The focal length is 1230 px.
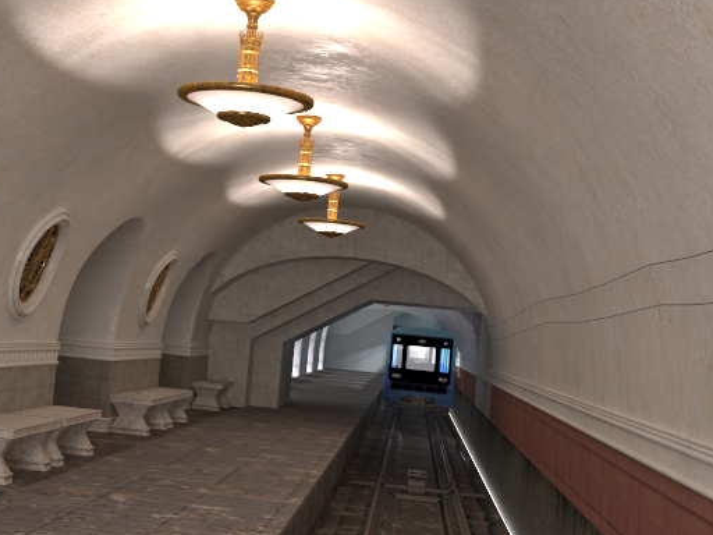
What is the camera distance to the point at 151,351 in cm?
1928

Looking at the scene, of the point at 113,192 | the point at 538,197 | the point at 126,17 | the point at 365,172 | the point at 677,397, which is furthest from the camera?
the point at 365,172

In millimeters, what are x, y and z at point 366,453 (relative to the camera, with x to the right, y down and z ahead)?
(215, 4275, 28840)

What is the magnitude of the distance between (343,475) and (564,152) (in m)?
15.3

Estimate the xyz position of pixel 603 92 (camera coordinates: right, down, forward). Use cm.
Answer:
(128, -92, 660)

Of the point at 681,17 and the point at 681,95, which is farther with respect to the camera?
the point at 681,95

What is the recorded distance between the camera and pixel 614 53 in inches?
234

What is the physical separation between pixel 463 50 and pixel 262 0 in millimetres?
1544

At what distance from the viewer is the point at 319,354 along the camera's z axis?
2284 inches

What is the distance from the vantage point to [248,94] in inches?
338

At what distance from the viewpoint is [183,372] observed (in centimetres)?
2277

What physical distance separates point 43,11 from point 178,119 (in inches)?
174

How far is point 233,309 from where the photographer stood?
24.3 meters

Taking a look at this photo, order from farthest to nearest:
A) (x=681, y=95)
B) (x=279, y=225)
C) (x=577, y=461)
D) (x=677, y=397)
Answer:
(x=279, y=225), (x=577, y=461), (x=677, y=397), (x=681, y=95)

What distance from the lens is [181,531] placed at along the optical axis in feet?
31.1

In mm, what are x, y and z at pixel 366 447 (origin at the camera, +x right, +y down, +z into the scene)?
(227, 4359, 30312)

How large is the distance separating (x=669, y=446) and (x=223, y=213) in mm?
12667

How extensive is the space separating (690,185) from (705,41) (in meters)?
1.31

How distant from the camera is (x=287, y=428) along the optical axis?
20.6 metres

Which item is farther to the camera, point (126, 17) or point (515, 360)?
point (515, 360)

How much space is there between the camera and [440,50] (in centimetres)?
886

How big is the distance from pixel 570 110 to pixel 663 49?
87.3 inches
